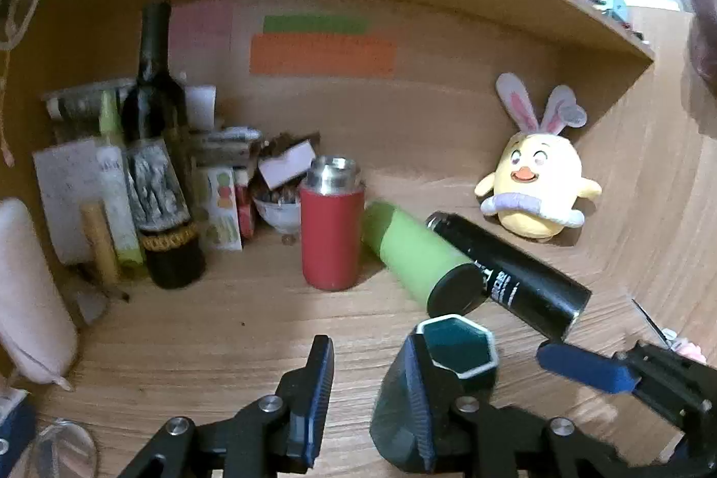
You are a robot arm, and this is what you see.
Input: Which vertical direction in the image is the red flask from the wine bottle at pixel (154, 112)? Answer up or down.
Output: Down
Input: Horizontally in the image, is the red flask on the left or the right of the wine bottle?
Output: Right
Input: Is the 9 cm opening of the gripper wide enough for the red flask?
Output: Yes
